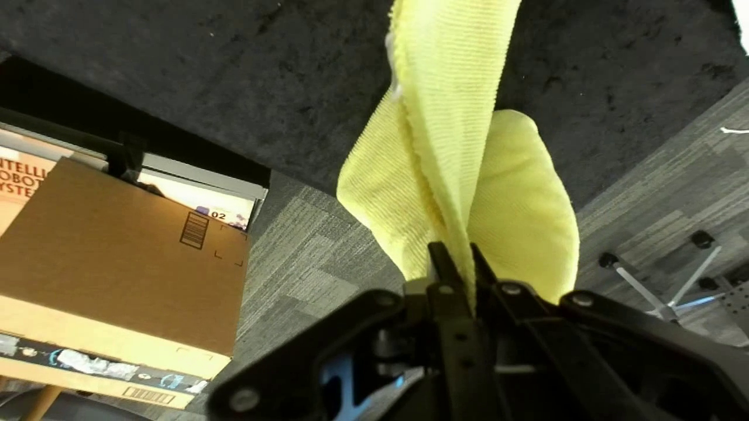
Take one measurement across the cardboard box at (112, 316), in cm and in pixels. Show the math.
Real span ≈ 33.3 cm
Opposite edges: (98, 393), (136, 187)
Span in pixels = √((136 - 98)² + (393 - 187)²) = 209 px
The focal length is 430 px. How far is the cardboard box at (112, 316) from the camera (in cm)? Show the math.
Distance = focal length × real span / span in pixels = 430 × 33.3 / 209 = 68.5 cm
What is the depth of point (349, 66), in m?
0.283
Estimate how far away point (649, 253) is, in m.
1.918
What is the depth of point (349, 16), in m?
0.262
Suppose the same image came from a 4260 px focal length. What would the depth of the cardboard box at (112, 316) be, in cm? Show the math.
Distance = focal length × real span / span in pixels = 4260 × 33.3 / 209 = 678.7 cm
